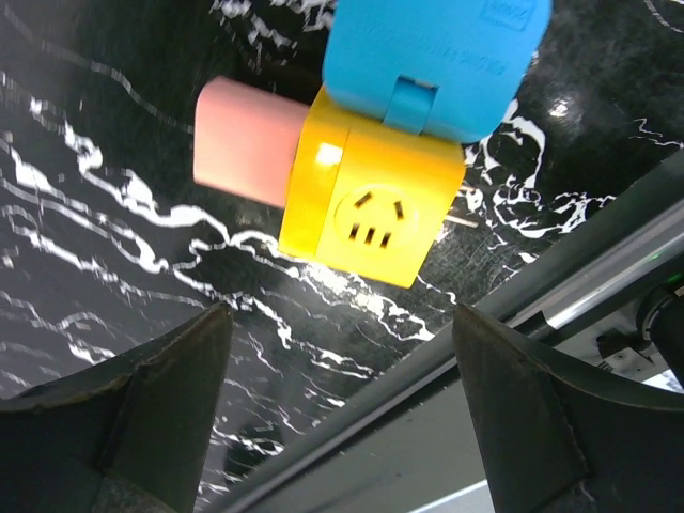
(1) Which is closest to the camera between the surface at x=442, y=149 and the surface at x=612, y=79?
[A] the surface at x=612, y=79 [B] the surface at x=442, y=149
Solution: B
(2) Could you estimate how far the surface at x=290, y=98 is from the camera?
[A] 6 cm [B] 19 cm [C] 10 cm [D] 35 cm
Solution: B
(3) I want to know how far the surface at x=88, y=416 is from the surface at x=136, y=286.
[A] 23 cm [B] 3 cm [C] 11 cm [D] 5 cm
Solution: A
